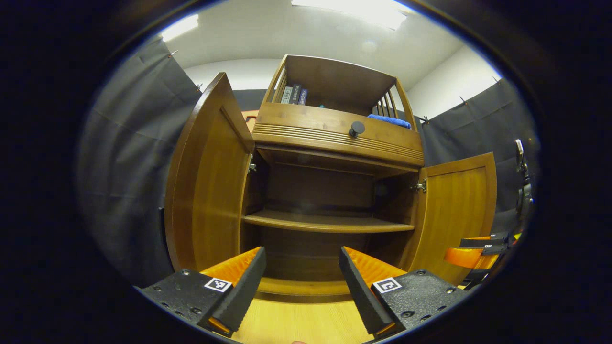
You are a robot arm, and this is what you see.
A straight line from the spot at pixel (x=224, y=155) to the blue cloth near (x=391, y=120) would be 531 millimetres long.
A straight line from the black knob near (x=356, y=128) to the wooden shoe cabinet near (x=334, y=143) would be 79 millimetres long.
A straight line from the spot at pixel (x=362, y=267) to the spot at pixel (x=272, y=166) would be 652 millimetres long.
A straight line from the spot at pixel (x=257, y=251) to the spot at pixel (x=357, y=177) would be 706 millimetres long.
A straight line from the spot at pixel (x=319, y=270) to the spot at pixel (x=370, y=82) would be 1132 millimetres long.
